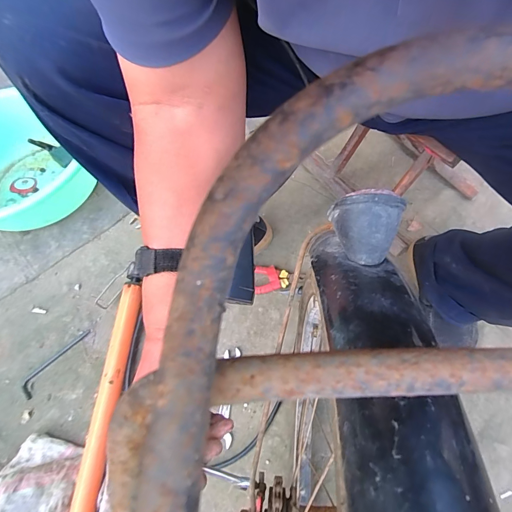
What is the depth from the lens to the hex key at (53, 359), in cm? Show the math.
Edges: (88, 329), (25, 399)
Real size across the line of sight ≈ 17.2 cm
Size in the image = √((88 − 25)² + (399 − 329)²) = 94 px
Focal length ≈ 330 px
Depth = focal length × real size / size in the image = 330 × 17.2 / 94 = 60.4 cm
